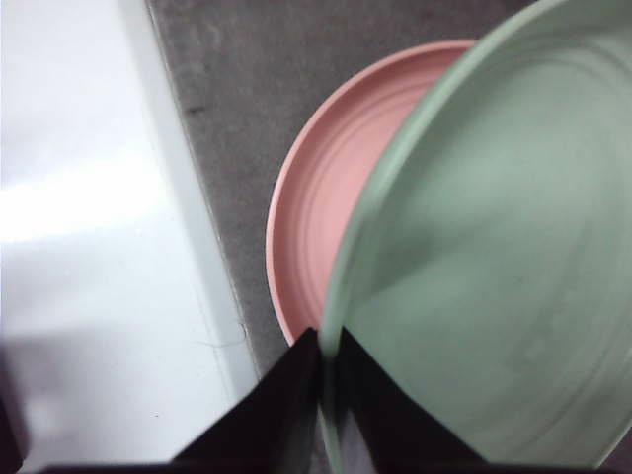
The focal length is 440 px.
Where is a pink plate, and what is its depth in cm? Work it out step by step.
Location: (339, 145)
Opposite edges: (272, 298), (405, 51)
Apparent size = √((405 - 272)² + (298 - 51)²) = 281 px
True size ≈ 14.0 cm
Depth = focal length · true size / apparent size = 440 · 14.0 / 281 = 21.9 cm
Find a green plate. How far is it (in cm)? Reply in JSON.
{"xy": [481, 278], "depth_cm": 16.4}
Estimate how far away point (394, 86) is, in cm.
23.3
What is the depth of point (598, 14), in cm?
12.1
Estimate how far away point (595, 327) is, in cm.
19.9
